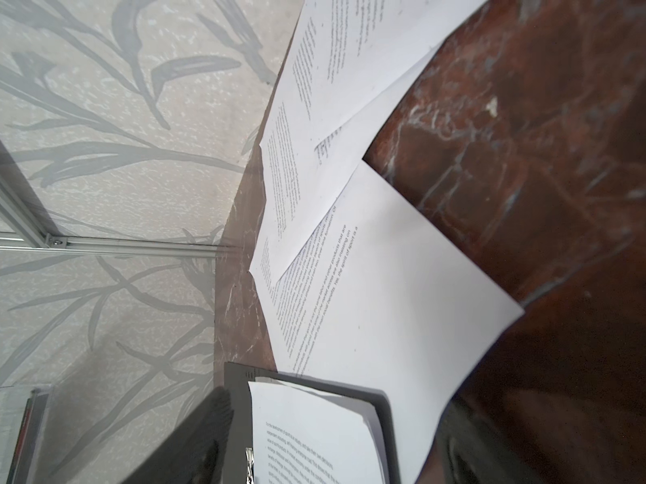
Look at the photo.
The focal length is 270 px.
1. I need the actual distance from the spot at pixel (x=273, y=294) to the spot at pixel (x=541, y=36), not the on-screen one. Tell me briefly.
~0.274 m
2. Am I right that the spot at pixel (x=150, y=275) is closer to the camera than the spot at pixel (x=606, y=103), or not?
Nope
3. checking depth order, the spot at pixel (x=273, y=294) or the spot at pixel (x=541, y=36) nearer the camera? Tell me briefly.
The closer one is the spot at pixel (x=541, y=36).
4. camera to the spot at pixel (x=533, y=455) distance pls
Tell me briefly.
0.078 m.
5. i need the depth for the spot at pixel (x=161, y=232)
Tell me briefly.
Close to 0.738 m.
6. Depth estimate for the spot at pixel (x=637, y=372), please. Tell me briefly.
The spot at pixel (x=637, y=372) sits about 0.061 m away.
